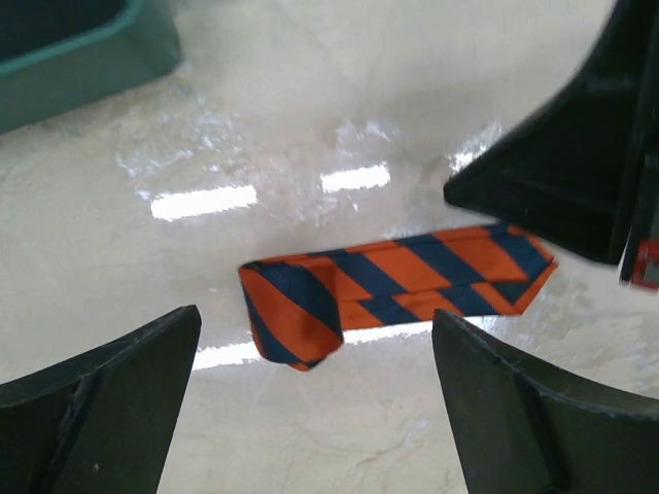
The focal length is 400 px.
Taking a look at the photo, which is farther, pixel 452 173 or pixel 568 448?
pixel 452 173

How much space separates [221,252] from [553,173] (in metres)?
0.217

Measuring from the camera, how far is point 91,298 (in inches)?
11.45

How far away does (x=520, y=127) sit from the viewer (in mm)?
170

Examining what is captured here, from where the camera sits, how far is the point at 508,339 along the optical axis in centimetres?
30.2

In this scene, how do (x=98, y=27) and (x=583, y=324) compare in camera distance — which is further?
(x=583, y=324)

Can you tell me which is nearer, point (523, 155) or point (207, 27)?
point (523, 155)

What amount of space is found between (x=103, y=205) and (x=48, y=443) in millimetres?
255

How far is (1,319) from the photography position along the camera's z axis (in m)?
0.290

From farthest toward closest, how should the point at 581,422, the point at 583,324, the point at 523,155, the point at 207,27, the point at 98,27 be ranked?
the point at 583,324 → the point at 207,27 → the point at 98,27 → the point at 523,155 → the point at 581,422

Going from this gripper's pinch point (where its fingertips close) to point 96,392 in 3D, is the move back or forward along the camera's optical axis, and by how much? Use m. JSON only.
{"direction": "back", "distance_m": 0.065}

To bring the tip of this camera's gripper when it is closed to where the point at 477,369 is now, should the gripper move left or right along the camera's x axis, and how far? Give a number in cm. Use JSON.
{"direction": "right", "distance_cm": 4.4}

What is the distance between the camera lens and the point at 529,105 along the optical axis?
11.38 inches

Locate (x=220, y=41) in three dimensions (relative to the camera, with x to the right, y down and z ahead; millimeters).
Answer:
(-81, -147, 280)

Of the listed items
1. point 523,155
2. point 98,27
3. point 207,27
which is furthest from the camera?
point 207,27

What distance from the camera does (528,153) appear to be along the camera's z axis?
16.7 cm

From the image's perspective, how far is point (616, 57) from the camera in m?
0.121

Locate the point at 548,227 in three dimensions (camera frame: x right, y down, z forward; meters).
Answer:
(0.093, -0.010, 0.175)

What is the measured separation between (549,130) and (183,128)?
0.234 metres

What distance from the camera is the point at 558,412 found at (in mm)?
67

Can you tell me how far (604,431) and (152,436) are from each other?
107 mm

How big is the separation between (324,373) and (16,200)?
25.5cm

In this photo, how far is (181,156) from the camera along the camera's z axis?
0.285 metres

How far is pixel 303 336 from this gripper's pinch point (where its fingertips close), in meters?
0.075

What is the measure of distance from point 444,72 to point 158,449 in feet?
0.928

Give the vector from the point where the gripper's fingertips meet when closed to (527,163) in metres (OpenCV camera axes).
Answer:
(0.089, -0.061, 0.021)

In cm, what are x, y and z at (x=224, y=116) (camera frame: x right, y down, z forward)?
(-7.9, -9.5, 28.4)
